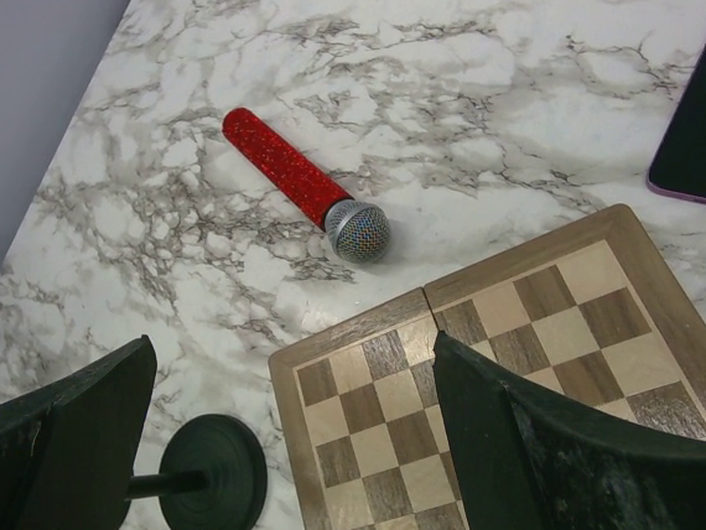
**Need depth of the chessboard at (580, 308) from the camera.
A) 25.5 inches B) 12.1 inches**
B

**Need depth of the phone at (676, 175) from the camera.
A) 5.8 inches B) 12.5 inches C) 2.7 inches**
B

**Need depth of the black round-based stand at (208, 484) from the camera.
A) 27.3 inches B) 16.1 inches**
B

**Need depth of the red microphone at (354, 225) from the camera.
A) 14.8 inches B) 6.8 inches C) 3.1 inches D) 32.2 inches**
A

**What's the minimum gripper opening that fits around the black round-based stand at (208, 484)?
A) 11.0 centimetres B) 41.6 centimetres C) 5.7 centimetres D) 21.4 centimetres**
A

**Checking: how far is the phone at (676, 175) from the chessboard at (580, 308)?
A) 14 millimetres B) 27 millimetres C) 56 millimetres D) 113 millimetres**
D

